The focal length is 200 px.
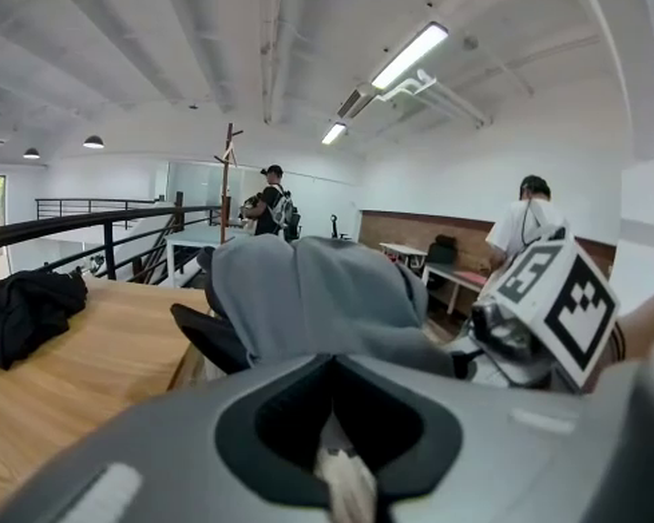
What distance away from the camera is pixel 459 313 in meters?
2.74

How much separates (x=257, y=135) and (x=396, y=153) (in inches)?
146.45

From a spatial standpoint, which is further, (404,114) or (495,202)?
(404,114)

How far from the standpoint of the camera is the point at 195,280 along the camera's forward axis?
8.612 feet

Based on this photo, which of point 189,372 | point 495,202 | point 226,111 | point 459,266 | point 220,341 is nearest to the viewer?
point 220,341

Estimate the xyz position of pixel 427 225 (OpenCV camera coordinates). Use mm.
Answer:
(1830, -653, 3429)

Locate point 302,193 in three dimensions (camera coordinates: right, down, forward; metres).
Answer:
(-0.691, -1.954, 5.568)

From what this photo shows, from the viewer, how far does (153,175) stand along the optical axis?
445.2 cm

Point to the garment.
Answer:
[309,293]

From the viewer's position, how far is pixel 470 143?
2.40 metres

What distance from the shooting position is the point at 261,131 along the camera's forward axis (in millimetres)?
4827

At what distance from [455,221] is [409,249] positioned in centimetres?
100.8

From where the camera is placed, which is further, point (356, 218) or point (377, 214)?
point (356, 218)

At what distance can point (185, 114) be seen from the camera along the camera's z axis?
4.07m

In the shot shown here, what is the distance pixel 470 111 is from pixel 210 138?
19.241 ft

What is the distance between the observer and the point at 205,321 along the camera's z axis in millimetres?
339

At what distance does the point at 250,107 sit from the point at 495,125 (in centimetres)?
516.0

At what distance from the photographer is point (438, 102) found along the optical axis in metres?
2.00
